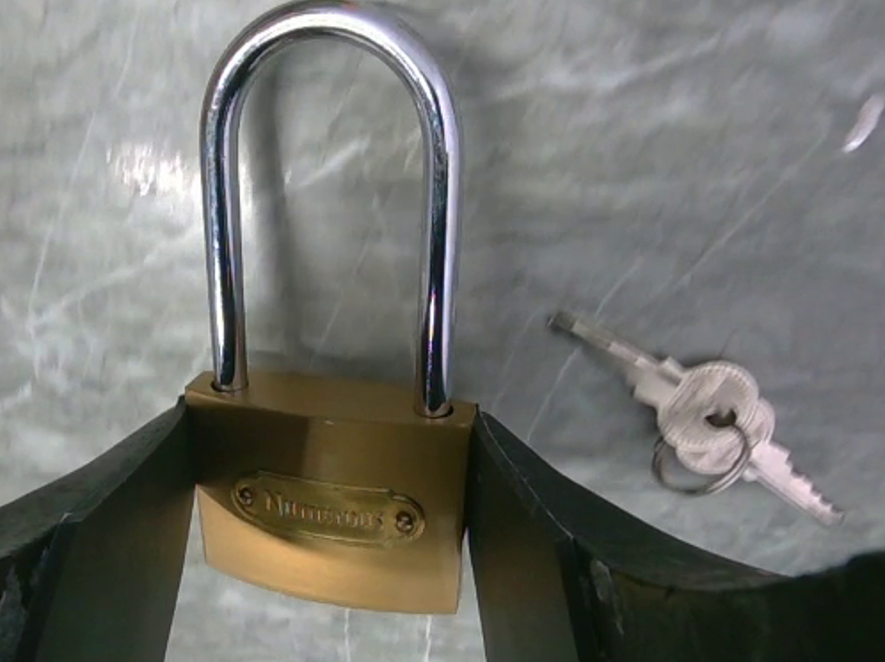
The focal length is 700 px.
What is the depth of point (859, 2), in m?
0.105
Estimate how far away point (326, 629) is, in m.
0.199
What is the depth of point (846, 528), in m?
0.151
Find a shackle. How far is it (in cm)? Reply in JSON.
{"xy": [354, 22], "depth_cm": 10.7}
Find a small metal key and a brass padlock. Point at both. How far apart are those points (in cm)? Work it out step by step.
Small metal key: pixel (715, 419), depth ≈ 14.3 cm
Brass padlock: pixel (331, 478), depth ≈ 13.2 cm
Gap in the image plane ≈ 7.9 cm
Depth gap = 14.3 - 13.2 = 1.1 cm
Distance = √(gap in the image plane² + depth gap²) = √(7.9² + 1.1²) = 8.0 cm
